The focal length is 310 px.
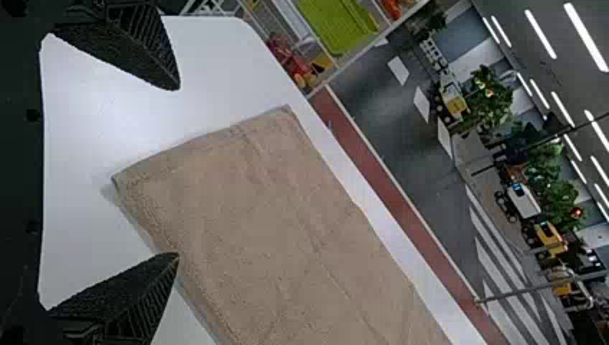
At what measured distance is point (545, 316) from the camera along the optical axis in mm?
5541

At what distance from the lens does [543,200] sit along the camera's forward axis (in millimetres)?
7338

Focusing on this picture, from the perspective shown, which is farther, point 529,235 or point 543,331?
point 529,235

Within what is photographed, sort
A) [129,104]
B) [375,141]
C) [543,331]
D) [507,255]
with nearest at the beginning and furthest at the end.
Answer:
[129,104]
[375,141]
[543,331]
[507,255]

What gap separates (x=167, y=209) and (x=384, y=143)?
137.68 inches

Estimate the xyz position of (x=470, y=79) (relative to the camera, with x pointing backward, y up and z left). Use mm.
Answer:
(-7683, 2274, -4120)

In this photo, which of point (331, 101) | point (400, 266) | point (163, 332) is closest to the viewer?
point (163, 332)

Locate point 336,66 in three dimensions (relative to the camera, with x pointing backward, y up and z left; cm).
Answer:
(-142.5, 47.8, -14.7)

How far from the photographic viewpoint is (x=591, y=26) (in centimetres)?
460.5

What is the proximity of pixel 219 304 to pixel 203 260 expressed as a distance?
4.0 centimetres

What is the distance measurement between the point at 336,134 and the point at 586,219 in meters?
7.71

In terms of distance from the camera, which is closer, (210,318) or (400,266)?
(210,318)

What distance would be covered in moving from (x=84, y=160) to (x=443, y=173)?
545.7 cm

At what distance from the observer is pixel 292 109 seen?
1.748 ft

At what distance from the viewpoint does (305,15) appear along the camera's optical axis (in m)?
1.37

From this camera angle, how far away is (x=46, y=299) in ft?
0.63

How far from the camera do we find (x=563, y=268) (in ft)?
22.52

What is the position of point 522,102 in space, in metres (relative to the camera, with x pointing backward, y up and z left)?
(-7.275, 1.616, -5.133)

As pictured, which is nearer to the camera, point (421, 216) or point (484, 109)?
point (421, 216)

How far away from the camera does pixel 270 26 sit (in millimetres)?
1656

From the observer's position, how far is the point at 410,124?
16.629ft

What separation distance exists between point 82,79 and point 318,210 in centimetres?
31.5

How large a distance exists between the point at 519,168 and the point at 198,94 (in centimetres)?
889.6
